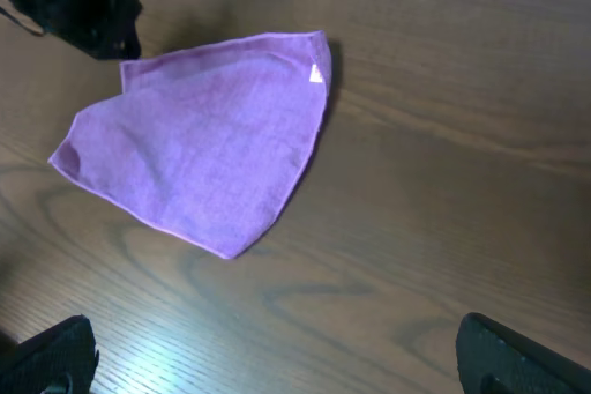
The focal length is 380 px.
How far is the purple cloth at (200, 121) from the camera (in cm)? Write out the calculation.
Physical span ≈ 25.5 cm
Endpoints: (144, 222), (248, 38)
Span in the image = √((248 − 144)² + (222 − 38)²) = 211 px
Distance from the camera = focal length × physical span ÷ span in the image = 380 × 25.5 ÷ 211 = 45.9 cm
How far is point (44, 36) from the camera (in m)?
0.540
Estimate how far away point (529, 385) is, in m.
0.069
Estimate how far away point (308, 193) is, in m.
0.413
